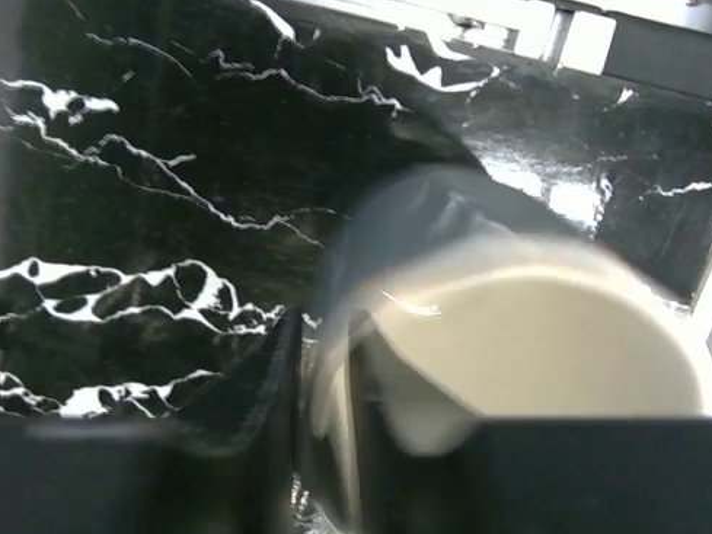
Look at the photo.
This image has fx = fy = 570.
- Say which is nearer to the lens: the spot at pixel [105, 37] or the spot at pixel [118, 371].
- The spot at pixel [105, 37]
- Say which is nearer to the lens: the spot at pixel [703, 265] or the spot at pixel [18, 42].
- The spot at pixel [18, 42]
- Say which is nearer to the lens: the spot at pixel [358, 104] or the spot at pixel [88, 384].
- The spot at pixel [358, 104]
